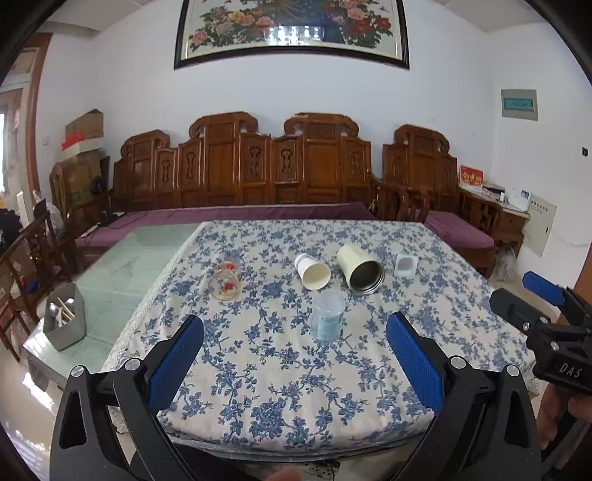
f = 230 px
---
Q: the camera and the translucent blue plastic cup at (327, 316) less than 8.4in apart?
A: No.
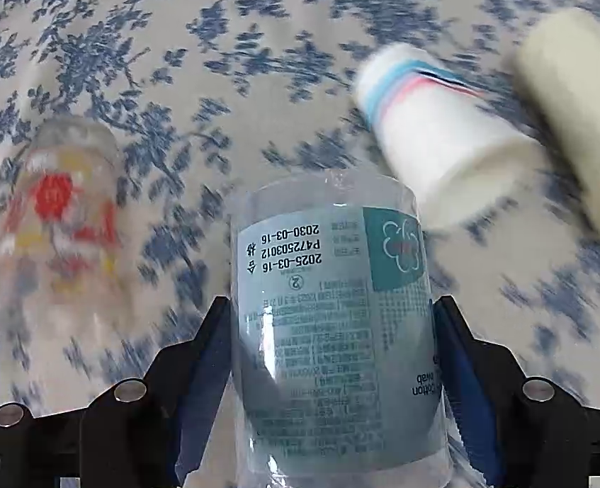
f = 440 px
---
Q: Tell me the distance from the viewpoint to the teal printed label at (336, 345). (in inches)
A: 3.6in.
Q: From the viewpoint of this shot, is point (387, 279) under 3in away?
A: No.
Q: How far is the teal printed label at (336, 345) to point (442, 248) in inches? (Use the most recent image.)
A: 5.9in.
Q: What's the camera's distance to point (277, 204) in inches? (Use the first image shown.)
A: 60.2in.
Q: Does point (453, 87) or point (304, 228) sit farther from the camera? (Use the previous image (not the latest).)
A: Point (453, 87).
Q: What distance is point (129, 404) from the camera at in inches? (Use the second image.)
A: 3.0in.
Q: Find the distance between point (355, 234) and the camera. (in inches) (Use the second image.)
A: 3.9in.
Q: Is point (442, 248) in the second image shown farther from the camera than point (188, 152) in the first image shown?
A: No.
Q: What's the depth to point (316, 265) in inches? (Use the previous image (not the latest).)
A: 20.2in.
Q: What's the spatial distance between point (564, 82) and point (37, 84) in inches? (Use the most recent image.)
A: 14.2in.
